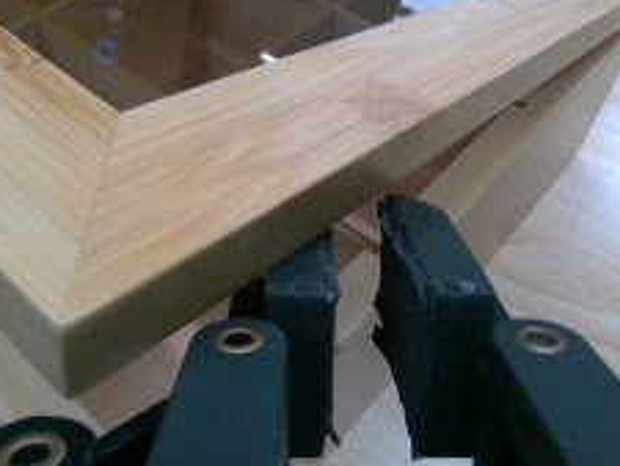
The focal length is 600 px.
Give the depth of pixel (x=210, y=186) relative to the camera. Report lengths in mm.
79 mm.

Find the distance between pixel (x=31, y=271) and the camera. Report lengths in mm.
65 mm.

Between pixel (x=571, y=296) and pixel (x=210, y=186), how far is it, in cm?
18.2 cm.

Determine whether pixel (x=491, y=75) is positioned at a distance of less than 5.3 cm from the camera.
Nope.

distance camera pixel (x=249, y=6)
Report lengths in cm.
22.3 cm.

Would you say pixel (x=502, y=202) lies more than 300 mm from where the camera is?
Nope.

